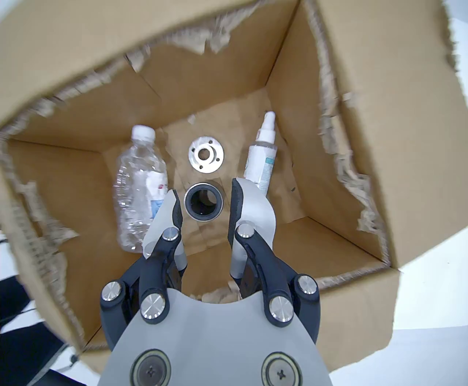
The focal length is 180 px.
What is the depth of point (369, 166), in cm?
12.8
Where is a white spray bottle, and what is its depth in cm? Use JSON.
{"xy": [262, 152], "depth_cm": 24.3}
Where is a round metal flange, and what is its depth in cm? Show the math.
Position in the image: (205, 150)
Opposite edges: (206, 136), (206, 173)
Span in the image = 173 - 136 = 37 px
Physical span ≈ 5.9 cm
Depth = focal length × physical span / span in the image = 180 × 5.9 / 37 = 28.7 cm
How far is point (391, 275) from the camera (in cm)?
13.3
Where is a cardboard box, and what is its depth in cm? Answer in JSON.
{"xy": [359, 83], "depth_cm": 12.1}
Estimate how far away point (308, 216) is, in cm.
28.5
